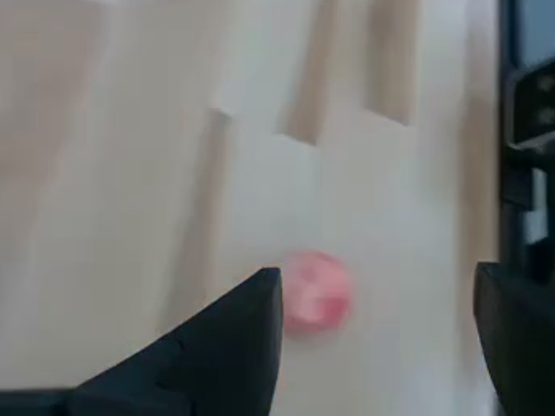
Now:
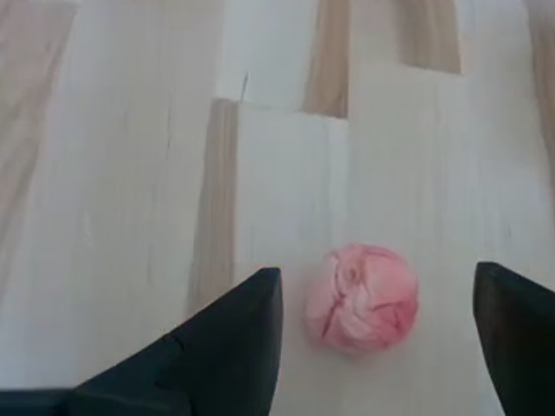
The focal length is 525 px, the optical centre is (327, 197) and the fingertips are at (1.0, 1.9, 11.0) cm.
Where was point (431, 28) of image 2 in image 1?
[390, 83]
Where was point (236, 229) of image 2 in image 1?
[218, 228]
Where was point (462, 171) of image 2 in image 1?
[397, 203]
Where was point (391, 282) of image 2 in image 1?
[335, 282]
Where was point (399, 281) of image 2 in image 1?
[341, 281]
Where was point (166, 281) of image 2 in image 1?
[154, 271]
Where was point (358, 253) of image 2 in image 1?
[313, 258]
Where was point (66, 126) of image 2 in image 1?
[87, 115]
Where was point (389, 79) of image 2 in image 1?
[354, 120]
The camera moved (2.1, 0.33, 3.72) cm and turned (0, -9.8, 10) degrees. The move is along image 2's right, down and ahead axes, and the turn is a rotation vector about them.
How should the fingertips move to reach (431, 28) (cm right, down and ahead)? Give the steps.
Same point in image 1: (390, 83)
Lens distortion: small
Without the rotation = (390, 83) rotated by (0, 9.8, -10) degrees = (462, 62)
Disparity in y = 62 - 28 = 34 px
Pixels from centre = 62 - 197 = -135 px
Depth = (focal length · move down - pixels from centre · move ahead) / disparity = (525 · 0.33 - (-135) · 3.72) / 34 = (173.25 - (-502.2)) / 34 = 675.45 / 34 = 19.9 cm
Right of the camera = (x - centre x) · depth / focal length = (431 - 327) · 19.9 / 525 = 3.9 cm
Down from the camera = (y - centre y) · depth / focal length = (28 - 197) · 19.9 / 525 = -6.4 cm
Offset = (right, down, depth) - fingertips = (3.9, -6.4, 19.9) - (1.0, 1.9, 11.0) = (2.9, -8.3, 8.9) cm
Would the fingertips close on that exact spot? no
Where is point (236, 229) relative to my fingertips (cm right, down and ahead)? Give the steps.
Same point in image 1: (218, 228)
Lens distortion: small
Without the rotation = (218, 228) rotated by (0, 9.8, -10) degrees = (316, 238)
Disparity in x = 316 - 236 = 80 px
Pixels from centre = 316 - 327 = -11 px
Depth = (focal length · move right - pixels from centre · move ahead) / disparity = (525 · 2.1 - (-11) · 3.72) / 80 = (1102.5 - (-40.92)) / 80 = 1143.42 / 80 = 14.3 cm
Right of the camera = (x - centre x) · depth / focal length = (236 - 327) · 14.3 / 525 = -2.5 cm
Down from the camera = (y - centre y) · depth / focal length = (229 - 197) · 14.3 / 525 = 0.9 cm
Offset = (right, down, depth) - fingertips = (-2.5, 0.9, 14.3) - (1.0, 1.9, 11.0) = (-3.5, -1.0, 3.3) cm
Would the fingertips close on that exact spot? no
